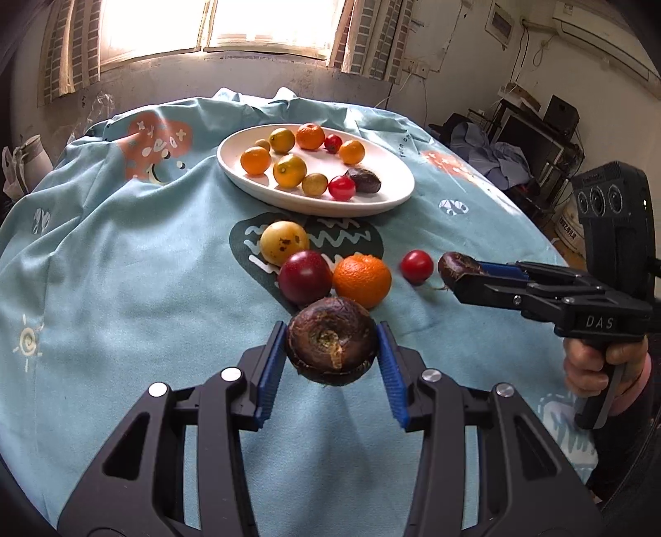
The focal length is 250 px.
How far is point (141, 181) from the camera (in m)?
0.235
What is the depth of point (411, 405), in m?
0.068
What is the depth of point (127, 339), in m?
0.128
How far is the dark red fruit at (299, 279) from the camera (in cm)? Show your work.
Physical size ≈ 3.8 cm
Endpoints: (280, 289), (328, 265)
Apparent size = √((328 - 280)² + (289 - 265)²) = 54 px
Depth = focal length · physical size / apparent size = 250 · 3.8 / 54 = 17.6 cm
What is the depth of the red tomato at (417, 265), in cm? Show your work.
Physical size ≈ 3.2 cm
Endpoints: (404, 278), (429, 254)
Apparent size = √((429 - 404)² + (278 - 254)²) = 35 px
Depth = focal length · physical size / apparent size = 250 · 3.2 / 35 = 22.9 cm
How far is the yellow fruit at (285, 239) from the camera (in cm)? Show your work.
Physical size ≈ 3.9 cm
Endpoints: (261, 254), (303, 228)
Apparent size = √((303 - 261)² + (254 - 228)²) = 49 px
Depth = focal length · physical size / apparent size = 250 · 3.9 / 49 = 19.9 cm
